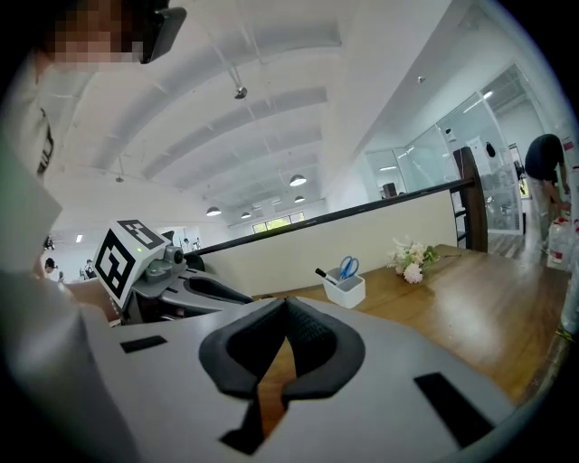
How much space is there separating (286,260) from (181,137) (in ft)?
12.42

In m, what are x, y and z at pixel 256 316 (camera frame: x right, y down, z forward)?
(-0.020, 0.054, 0.073)

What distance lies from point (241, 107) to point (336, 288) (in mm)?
3432

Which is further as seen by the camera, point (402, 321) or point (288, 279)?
point (288, 279)

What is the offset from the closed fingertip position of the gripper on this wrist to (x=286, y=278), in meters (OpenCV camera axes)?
(-0.003, 0.173, 0.488)

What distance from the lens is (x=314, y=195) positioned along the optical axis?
207.97 inches

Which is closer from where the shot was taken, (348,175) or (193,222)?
(348,175)

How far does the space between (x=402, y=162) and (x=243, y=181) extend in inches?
202.70

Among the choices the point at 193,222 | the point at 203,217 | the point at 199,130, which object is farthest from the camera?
the point at 203,217

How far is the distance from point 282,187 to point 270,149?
6.102ft

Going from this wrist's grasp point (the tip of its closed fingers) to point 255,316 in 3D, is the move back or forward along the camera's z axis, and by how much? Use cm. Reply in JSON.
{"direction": "back", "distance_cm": 3.3}

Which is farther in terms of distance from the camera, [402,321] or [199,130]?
[199,130]

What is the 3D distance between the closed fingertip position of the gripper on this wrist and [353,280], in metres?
0.40

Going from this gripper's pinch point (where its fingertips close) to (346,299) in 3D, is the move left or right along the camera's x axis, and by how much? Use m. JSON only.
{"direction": "right", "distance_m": 0.172}

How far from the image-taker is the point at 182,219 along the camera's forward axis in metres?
4.28

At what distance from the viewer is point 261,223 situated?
5.42 meters

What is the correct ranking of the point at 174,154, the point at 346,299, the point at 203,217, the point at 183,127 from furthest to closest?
the point at 203,217 > the point at 174,154 > the point at 183,127 > the point at 346,299

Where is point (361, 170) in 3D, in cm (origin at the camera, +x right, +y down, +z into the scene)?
(178.3, -141.4, 296.4)

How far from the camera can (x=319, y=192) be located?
527.1 centimetres

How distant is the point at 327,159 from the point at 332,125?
4.183 feet

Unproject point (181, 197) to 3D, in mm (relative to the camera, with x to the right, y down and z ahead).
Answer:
(-3970, -1132, 4231)

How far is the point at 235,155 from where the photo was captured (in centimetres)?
358.8

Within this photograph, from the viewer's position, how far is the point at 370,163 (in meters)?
3.05

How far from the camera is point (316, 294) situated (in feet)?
1.62

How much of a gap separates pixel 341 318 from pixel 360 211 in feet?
2.01

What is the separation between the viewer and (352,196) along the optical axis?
3550 mm

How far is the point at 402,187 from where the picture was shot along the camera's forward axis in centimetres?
288.1
